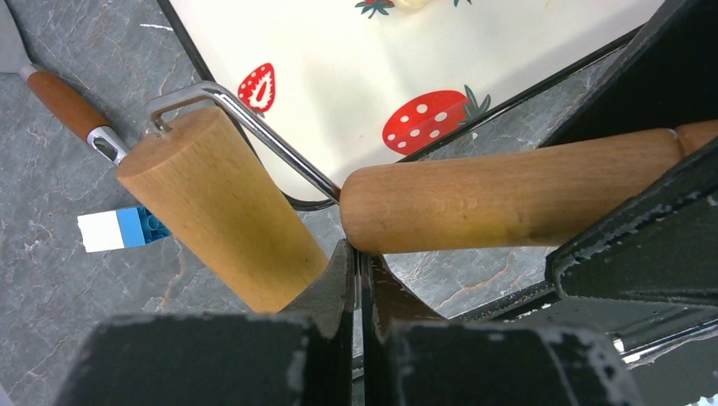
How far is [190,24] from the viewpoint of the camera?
0.29 meters

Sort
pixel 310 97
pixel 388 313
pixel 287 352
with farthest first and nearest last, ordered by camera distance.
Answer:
pixel 310 97
pixel 388 313
pixel 287 352

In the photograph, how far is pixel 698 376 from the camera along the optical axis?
10.67 inches

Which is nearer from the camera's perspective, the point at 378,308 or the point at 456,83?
the point at 378,308

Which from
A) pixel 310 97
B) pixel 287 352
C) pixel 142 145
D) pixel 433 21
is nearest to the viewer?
pixel 287 352

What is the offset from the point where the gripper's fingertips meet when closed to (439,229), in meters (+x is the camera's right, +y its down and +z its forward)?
(0.023, -0.011, -0.046)

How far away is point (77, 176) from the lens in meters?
0.33

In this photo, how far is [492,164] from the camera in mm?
99

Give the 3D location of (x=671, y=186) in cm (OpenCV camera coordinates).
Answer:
(5.2, -0.3, 6.2)

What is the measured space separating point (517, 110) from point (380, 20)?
0.394ft

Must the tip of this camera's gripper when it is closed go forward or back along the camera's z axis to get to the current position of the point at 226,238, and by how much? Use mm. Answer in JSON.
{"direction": "back", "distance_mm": 25}

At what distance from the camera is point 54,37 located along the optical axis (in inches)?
12.39

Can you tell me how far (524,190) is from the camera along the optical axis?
93 millimetres

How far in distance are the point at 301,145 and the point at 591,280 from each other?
245mm

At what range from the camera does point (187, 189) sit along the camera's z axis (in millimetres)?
111

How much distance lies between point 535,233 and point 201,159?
97 mm

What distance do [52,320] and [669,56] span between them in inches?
19.52

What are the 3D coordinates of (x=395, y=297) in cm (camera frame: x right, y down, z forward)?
(0.8, 2.3, 9.2)

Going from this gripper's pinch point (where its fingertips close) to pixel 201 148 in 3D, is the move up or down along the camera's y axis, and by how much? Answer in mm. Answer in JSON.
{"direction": "up", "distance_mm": 35}

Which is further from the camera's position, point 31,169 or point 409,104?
point 31,169

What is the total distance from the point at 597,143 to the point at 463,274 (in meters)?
0.21

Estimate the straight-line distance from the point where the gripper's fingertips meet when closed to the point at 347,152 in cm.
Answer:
15.1

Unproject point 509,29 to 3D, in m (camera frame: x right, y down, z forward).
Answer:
(0.102, -0.124, 0.257)

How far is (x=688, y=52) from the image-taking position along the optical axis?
0.08m

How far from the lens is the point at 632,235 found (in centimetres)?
6.7

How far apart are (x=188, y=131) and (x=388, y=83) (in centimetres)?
19.0

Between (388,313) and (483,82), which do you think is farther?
(483,82)
